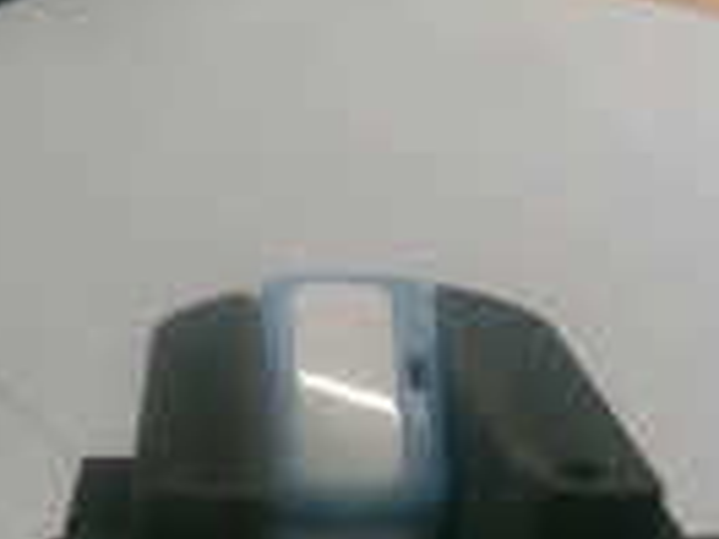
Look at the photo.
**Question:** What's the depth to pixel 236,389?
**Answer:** Somewhere near 0.086 m.

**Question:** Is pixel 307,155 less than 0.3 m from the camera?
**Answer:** no

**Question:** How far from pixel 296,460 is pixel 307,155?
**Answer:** roughly 0.317 m

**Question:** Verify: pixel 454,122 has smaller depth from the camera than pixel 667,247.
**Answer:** no

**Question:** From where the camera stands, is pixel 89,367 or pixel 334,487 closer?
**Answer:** That would be pixel 334,487.

